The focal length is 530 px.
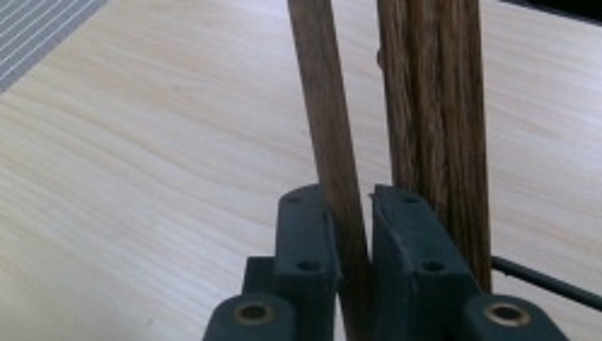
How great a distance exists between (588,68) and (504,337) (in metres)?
0.338

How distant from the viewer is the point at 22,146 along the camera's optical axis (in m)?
0.340

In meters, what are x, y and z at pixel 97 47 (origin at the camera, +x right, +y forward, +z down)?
(-0.151, 0.395, -0.091)

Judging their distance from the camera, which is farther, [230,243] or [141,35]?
[141,35]

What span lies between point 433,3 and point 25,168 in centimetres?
31.1

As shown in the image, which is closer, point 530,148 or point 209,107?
point 530,148

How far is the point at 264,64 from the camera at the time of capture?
1.215 ft

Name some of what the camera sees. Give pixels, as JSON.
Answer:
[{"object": "wooden chopstick", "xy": [330, 139]}]

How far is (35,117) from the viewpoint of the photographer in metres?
0.355

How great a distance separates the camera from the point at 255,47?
1.256 feet

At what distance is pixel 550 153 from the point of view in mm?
308

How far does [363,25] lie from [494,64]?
0.097 metres

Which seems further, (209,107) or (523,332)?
(209,107)

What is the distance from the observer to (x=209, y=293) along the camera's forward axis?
268 mm

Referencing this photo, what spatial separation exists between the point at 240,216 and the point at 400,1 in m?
0.219

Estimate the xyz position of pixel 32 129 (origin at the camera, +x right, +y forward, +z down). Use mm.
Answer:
(-177, 348, -27)

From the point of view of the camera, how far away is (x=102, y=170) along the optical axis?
323mm

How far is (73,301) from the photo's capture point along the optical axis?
10.65 inches
